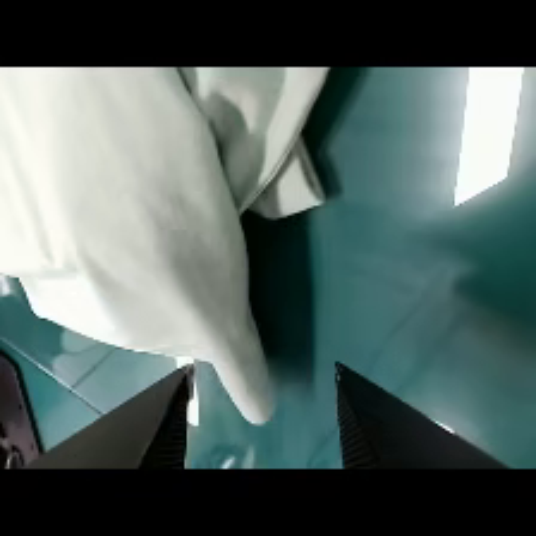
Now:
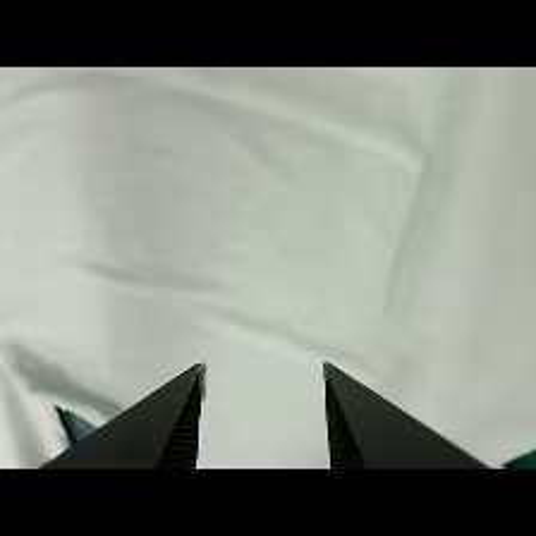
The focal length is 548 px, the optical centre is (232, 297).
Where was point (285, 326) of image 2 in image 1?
out of view
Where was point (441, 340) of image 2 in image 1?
out of view
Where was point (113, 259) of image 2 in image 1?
out of view
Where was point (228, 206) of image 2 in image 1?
out of view
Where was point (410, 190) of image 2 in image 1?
out of view
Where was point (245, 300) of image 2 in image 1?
out of view
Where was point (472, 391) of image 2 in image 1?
out of view
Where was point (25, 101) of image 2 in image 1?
out of view
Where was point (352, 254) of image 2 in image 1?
out of view
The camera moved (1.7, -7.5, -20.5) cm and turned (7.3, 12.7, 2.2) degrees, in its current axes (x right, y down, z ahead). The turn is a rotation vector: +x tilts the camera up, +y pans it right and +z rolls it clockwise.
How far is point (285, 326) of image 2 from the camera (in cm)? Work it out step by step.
Same point in image 1: out of view, so can't triangulate
Depth by eye ≈ 33.3 cm
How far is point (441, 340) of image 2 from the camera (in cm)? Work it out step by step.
Same point in image 1: out of view, so can't triangulate
Depth by eye ≈ 28.8 cm
